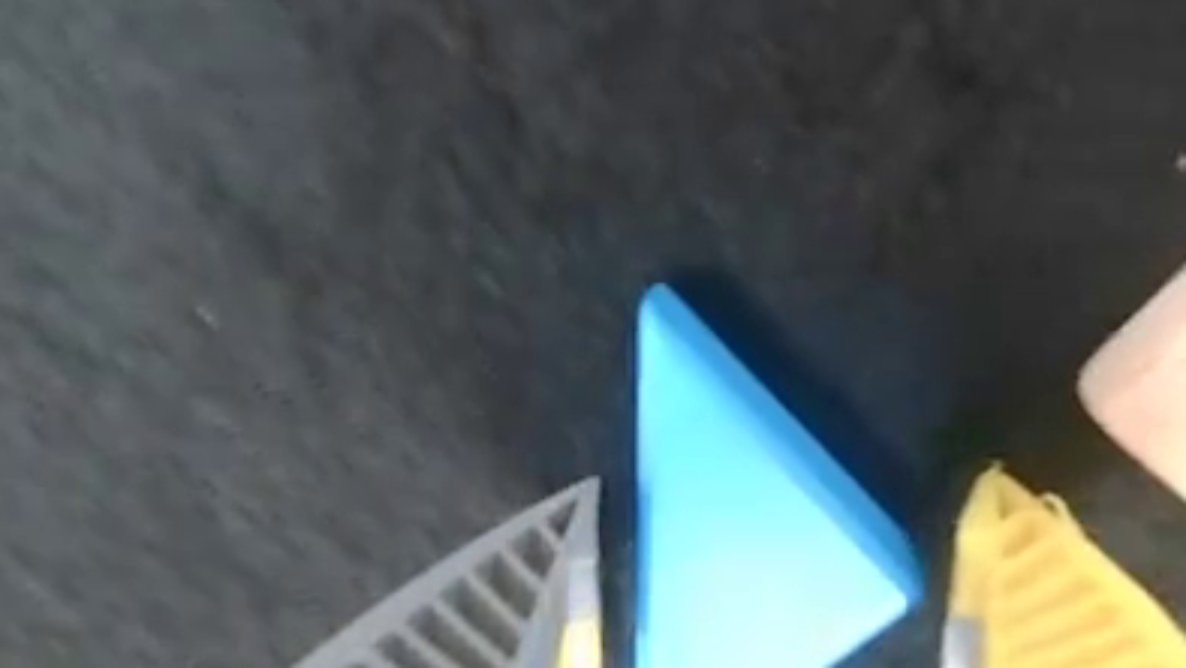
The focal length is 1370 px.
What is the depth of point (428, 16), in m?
0.101
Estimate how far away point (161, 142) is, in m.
0.108
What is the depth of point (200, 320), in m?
0.113
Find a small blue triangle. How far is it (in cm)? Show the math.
Position in the image: (760, 546)
Edge pixels: (637, 541), (911, 544)
Size in pixels = sqrt((911 - 637)^2 + (544 - 541)^2) = 274 px
True size ≈ 2.1 cm
Depth = focal length * true size / size in pixels = 1370 * 2.1 / 274 = 10.5 cm
